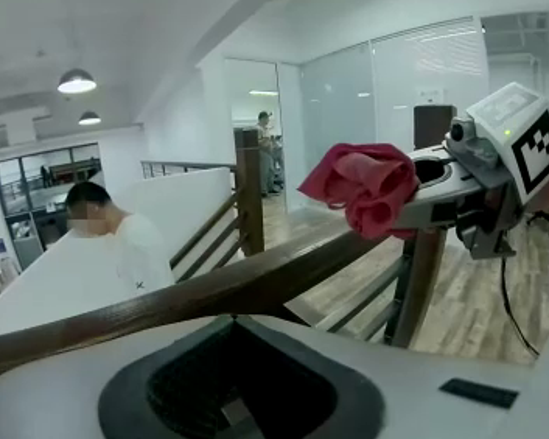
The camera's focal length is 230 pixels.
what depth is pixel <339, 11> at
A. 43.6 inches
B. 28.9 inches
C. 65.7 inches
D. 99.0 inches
D.

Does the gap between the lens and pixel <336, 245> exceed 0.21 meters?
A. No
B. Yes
B.

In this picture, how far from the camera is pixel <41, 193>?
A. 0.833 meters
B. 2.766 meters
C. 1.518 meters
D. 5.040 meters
D.

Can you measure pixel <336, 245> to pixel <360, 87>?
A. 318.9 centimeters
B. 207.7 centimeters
A.

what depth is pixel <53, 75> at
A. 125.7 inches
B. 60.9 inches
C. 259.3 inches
A.

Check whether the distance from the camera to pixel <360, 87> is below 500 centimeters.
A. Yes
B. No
A.

